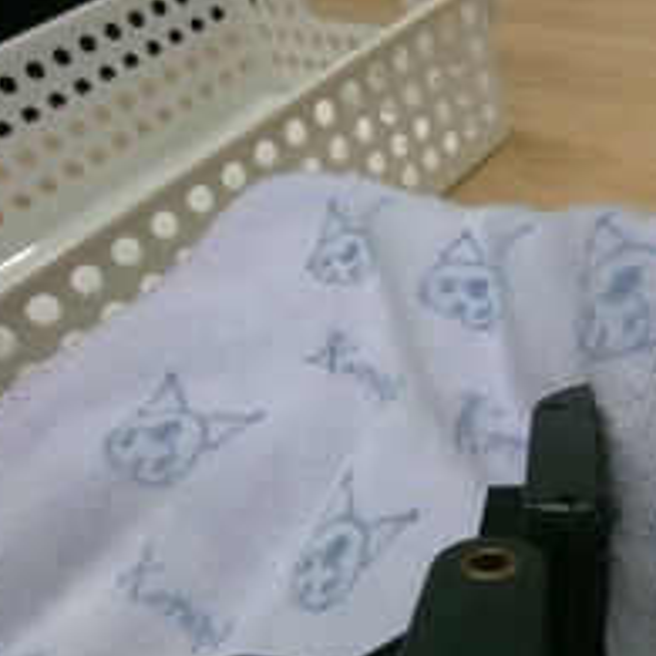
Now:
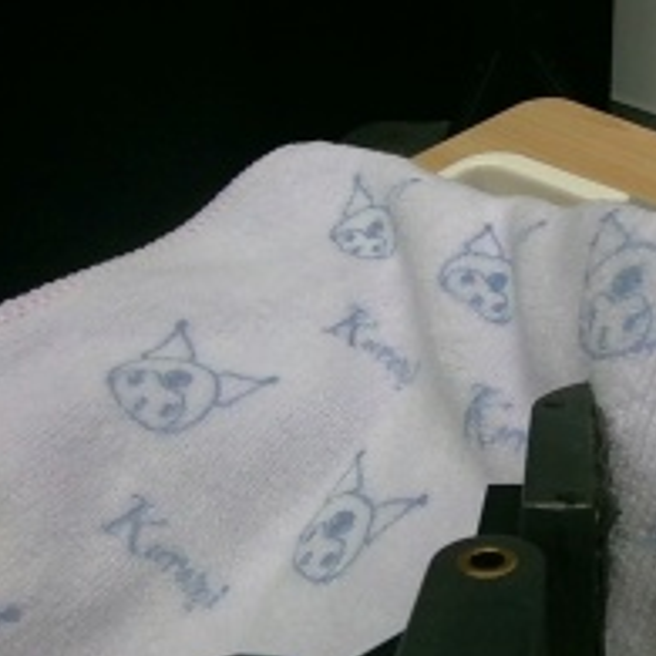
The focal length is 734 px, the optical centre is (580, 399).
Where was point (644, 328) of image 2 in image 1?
moved
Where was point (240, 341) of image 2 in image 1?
moved
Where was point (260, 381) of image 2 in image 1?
moved
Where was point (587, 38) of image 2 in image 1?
out of view
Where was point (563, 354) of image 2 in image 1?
moved
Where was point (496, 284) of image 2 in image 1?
moved
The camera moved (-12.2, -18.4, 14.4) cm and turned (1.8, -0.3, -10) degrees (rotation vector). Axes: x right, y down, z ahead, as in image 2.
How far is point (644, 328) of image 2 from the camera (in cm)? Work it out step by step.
Same point in image 1: it moved, so can't triangulate
Estimated depth: about 9.7 cm
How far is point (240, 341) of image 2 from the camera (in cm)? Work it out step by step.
Same point in image 1: it moved, so can't triangulate
Estimated depth: about 14.8 cm
